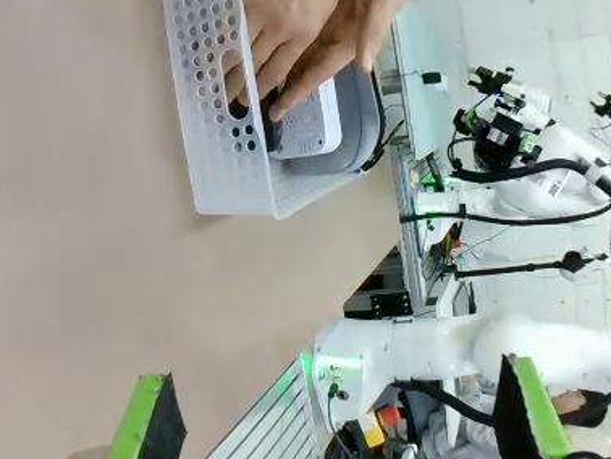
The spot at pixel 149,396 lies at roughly 4.9 inches from the camera.
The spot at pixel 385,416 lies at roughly 44.6 inches from the camera.
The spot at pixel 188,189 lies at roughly 18.1 inches from the camera.
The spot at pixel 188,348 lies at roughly 17.5 inches from the camera.
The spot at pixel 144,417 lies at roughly 4.7 inches from the camera.
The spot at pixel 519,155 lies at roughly 37.2 inches from the camera.
